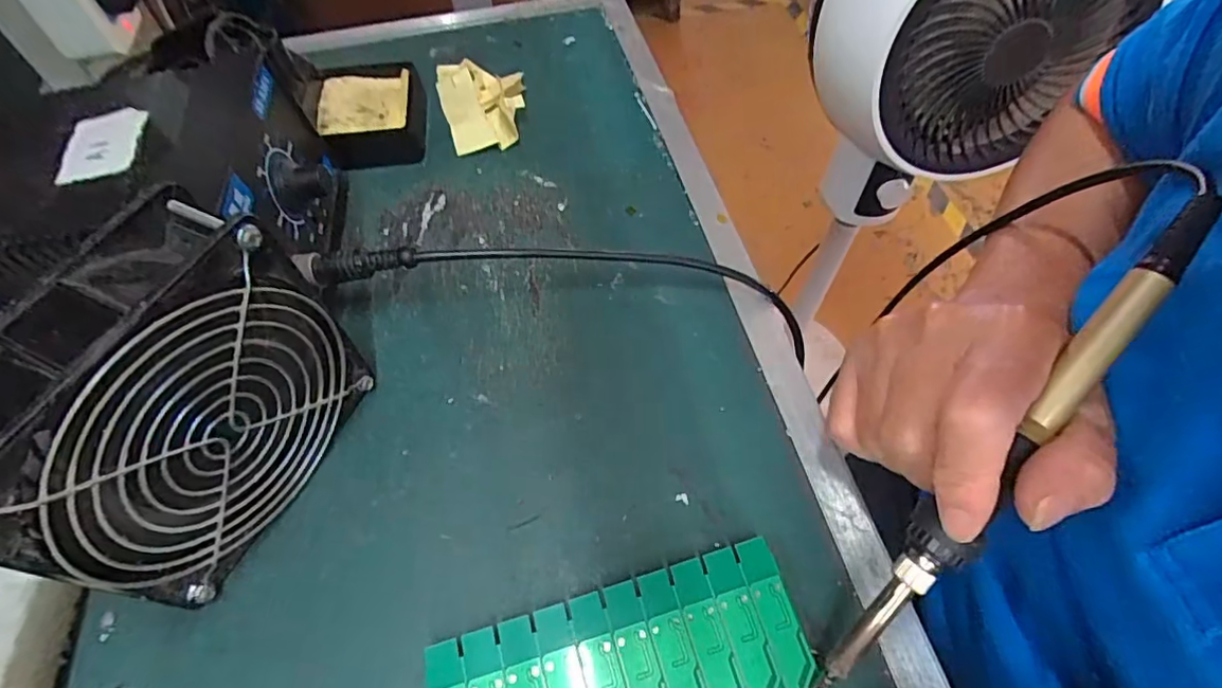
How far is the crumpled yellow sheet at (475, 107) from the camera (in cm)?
39.4
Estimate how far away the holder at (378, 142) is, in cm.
37.9
